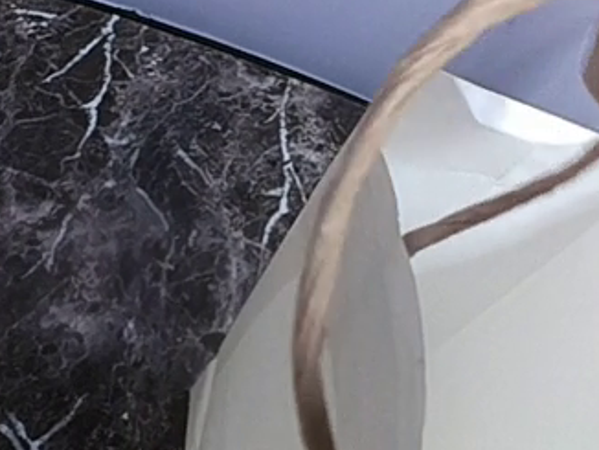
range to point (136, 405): 14 inches
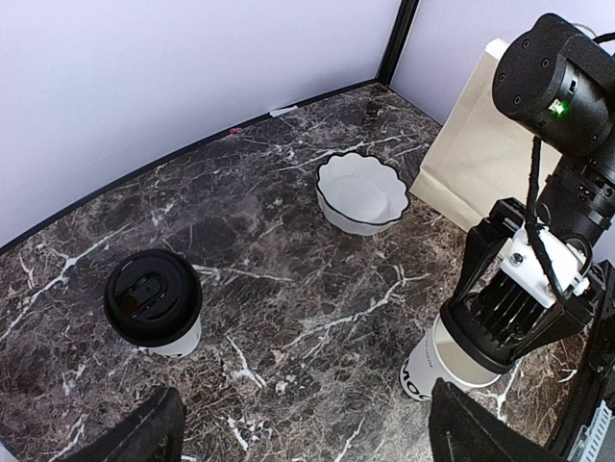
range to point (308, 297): 16 inches
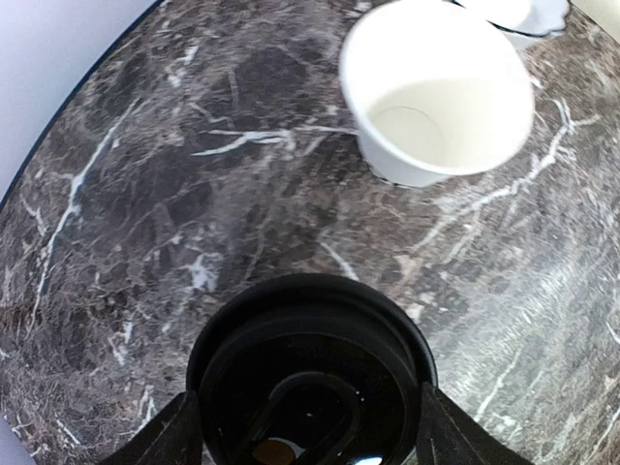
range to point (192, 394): 4 inches
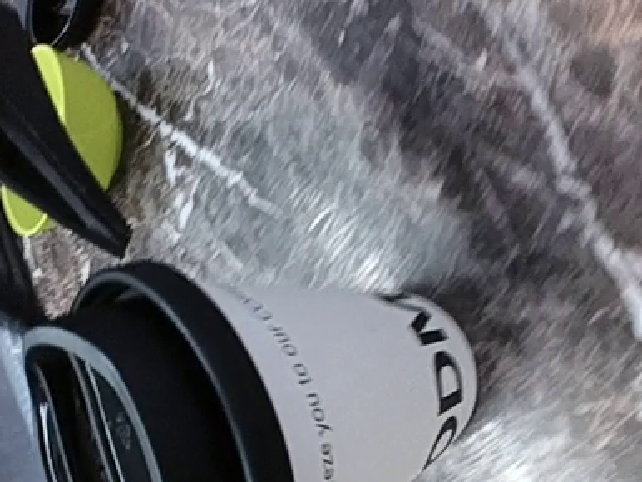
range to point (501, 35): 7 inches
